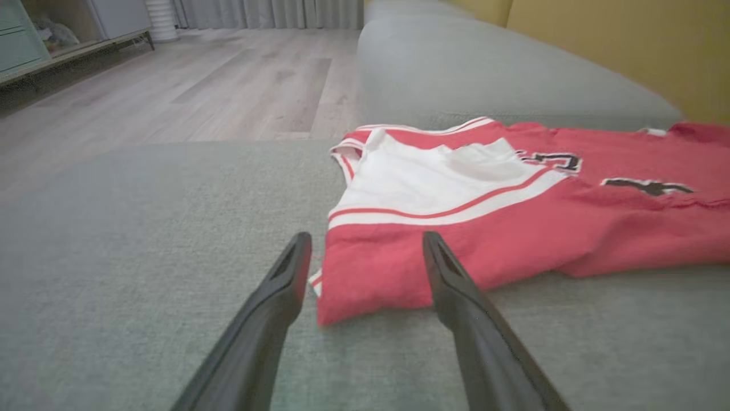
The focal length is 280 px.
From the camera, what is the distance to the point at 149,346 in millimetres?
118

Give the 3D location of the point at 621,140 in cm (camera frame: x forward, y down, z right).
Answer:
(28.6, -8.2, 27.4)

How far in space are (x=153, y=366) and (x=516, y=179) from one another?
0.220 meters

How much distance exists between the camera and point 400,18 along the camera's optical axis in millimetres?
1068

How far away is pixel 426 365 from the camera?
0.112 meters

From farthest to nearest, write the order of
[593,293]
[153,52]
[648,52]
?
1. [153,52]
2. [648,52]
3. [593,293]

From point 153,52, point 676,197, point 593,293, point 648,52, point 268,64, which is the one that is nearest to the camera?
point 593,293

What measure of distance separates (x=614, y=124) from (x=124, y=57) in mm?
2866

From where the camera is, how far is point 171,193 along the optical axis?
0.207 metres

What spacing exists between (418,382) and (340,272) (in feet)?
0.176

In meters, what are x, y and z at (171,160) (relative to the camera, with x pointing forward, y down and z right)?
(0.256, -0.054, -0.180)

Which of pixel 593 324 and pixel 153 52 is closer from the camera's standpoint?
pixel 593 324

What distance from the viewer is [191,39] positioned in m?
2.458

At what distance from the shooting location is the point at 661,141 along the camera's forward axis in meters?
0.293

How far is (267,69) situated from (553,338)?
204.7 centimetres

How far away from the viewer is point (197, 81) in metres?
1.565

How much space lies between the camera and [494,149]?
0.212 m

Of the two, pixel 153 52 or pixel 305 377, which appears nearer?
pixel 305 377

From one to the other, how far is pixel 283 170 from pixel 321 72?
5.741 feet

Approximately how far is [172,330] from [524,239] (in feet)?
0.568

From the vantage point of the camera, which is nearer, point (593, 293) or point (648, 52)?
point (593, 293)

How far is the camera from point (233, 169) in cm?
23.5

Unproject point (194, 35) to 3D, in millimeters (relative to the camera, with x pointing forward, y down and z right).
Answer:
(2622, -1770, -1649)
